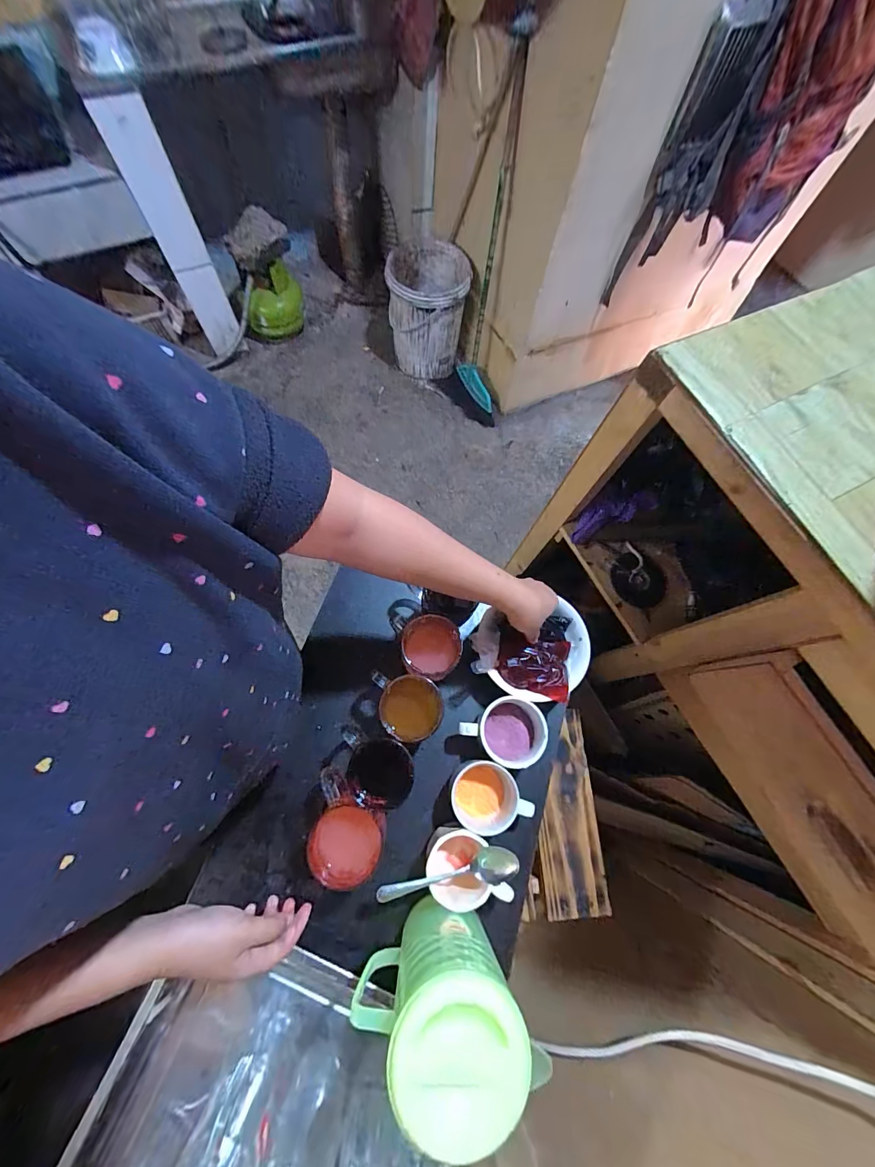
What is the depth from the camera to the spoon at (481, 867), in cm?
44.2
